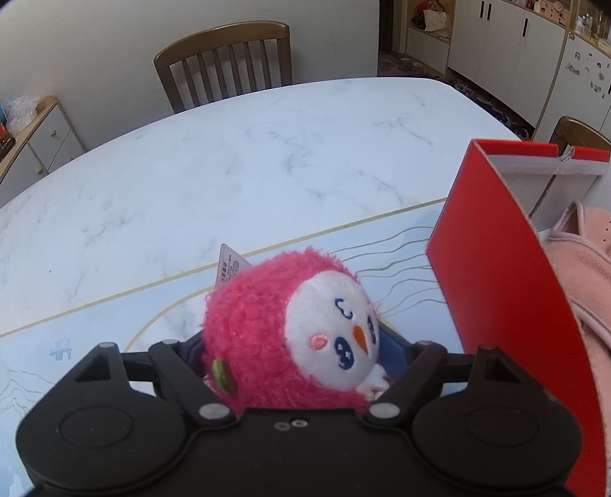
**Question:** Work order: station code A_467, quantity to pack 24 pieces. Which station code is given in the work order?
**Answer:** Station code A_467.

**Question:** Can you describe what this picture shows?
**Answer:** A black gripper is at a fluffy pink toy with a white face on a marble-patterned table, with an open red box holding pink fabric on the right and a chair and cabinets behind.

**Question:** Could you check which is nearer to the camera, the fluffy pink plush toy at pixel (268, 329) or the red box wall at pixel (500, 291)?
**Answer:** the fluffy pink plush toy

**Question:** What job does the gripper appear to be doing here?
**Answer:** It seems to be picking up or handling a soft toy, perhaps to put it in or take it out of the box.

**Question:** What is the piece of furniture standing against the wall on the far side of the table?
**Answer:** It is a brown chair with a slatted back.

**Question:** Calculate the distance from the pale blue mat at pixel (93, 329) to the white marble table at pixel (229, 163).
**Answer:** ~21.8 cm

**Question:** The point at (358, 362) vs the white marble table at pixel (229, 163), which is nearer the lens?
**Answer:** the point at (358, 362)

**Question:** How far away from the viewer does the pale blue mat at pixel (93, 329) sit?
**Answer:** ~19.5 cm

